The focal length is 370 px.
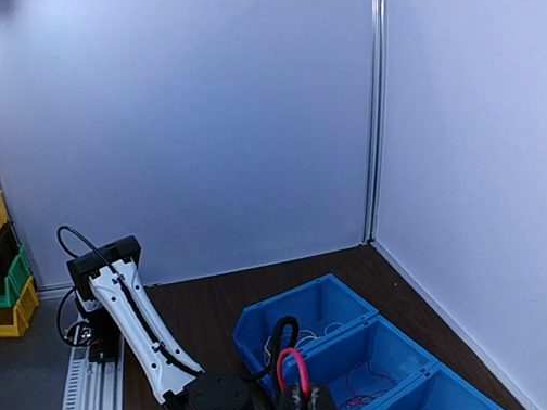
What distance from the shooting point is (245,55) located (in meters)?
0.82

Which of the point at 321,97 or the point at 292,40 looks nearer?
the point at 292,40

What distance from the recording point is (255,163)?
0.93 metres

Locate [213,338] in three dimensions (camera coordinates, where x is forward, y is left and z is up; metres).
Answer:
(0.755, 0.133, -0.288)

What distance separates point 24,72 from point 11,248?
16.54 inches

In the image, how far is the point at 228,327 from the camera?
2.580 ft

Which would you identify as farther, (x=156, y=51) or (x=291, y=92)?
(x=291, y=92)

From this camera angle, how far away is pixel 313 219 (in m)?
1.05

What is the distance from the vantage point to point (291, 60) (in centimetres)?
84.9

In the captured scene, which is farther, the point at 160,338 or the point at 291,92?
the point at 291,92

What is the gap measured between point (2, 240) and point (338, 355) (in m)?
0.78

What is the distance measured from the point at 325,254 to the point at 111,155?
0.63 metres

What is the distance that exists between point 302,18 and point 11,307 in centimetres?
97.5

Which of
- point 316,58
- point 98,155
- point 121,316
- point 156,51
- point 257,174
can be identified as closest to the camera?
point 121,316

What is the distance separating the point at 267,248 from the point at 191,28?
2.036ft

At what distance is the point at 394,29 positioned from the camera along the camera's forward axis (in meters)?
0.81

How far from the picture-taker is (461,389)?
1.563 ft

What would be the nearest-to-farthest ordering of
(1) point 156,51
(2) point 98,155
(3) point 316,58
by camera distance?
(1) point 156,51, (2) point 98,155, (3) point 316,58

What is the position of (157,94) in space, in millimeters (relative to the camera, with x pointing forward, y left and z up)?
(797, 268, 252)

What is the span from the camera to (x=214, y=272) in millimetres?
1034

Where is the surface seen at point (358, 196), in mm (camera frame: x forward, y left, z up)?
(1069, -251, 24)

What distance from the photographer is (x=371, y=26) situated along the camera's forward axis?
86.4 cm

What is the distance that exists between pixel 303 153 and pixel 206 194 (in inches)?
10.72
